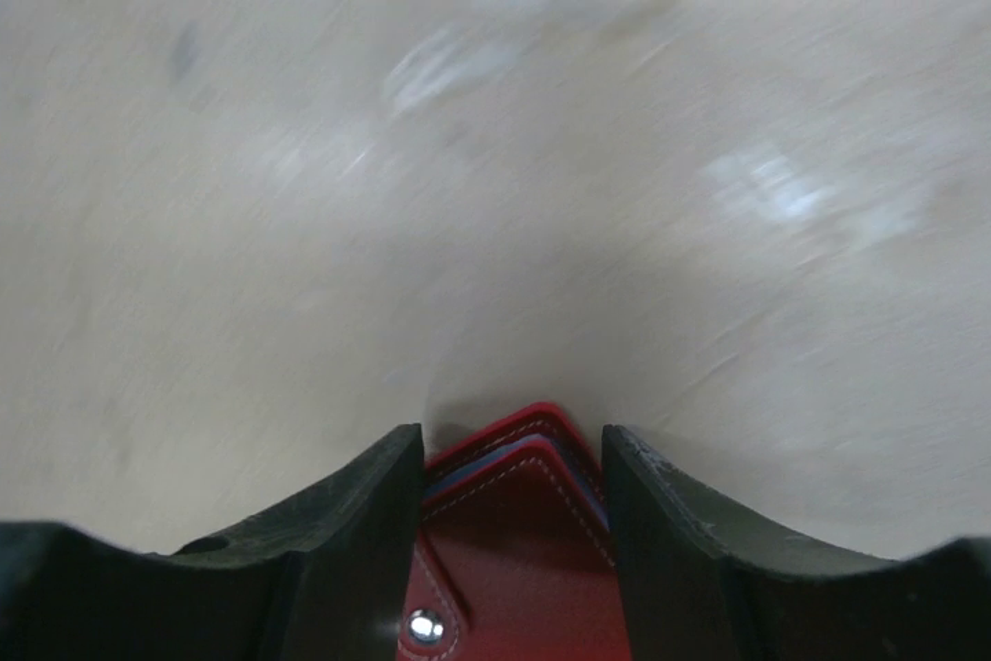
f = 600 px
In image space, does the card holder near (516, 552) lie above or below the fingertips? below
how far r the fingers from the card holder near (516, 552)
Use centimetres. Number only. 2.6
